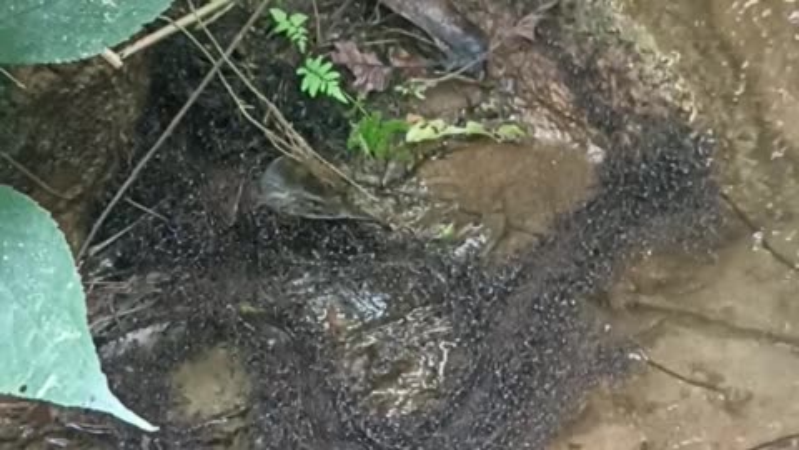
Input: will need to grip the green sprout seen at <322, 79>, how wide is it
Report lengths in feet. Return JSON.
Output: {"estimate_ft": 0.1}
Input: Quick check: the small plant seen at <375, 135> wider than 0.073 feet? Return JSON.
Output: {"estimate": true}
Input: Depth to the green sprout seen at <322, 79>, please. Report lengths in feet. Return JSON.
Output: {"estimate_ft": 4.6}
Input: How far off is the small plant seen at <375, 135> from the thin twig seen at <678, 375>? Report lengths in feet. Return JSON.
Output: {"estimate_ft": 1.0}
